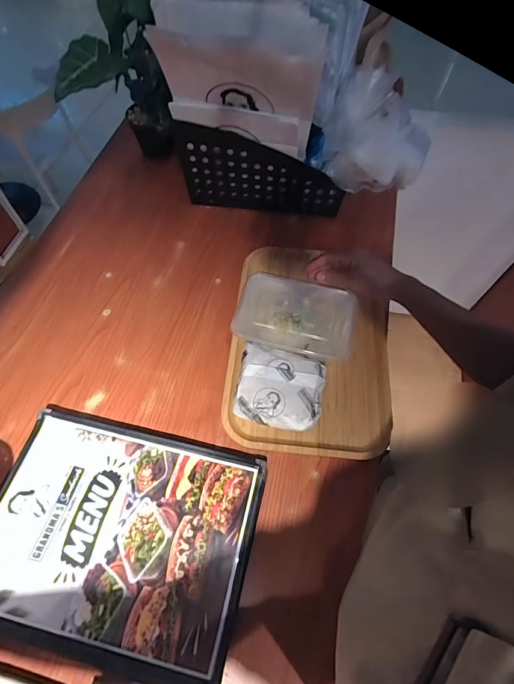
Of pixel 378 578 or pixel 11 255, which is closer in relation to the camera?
pixel 378 578

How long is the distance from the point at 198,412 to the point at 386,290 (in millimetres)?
319

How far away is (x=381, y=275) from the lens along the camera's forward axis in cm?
50.5

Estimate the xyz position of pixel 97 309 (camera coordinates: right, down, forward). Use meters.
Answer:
(-0.264, -0.054, 0.608)

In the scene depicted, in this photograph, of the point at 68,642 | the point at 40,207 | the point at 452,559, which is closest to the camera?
the point at 452,559

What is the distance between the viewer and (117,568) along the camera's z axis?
0.421 meters

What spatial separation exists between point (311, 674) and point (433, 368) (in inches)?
59.11

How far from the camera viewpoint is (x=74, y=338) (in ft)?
1.896

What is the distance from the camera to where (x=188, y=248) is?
68.2 cm

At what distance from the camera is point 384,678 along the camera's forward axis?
205 millimetres

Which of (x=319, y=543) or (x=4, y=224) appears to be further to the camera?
(x=4, y=224)

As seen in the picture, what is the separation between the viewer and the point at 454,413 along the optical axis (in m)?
1.583

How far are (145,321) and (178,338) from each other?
6.5cm

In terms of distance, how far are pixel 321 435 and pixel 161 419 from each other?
0.752 ft

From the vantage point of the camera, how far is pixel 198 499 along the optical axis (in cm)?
46.1

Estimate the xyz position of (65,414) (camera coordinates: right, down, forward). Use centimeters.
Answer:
(-26.7, 10.1, 51.1)

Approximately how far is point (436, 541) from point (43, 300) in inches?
24.67

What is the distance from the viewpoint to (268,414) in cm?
48.2

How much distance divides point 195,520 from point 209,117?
0.581m

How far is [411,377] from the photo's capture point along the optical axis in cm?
166.8

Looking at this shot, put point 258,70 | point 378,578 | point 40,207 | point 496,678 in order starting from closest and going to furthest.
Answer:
point 496,678 < point 378,578 < point 258,70 < point 40,207

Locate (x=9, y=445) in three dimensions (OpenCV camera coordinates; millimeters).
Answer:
(-340, 143, 504)

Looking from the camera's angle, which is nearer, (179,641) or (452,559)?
(452,559)
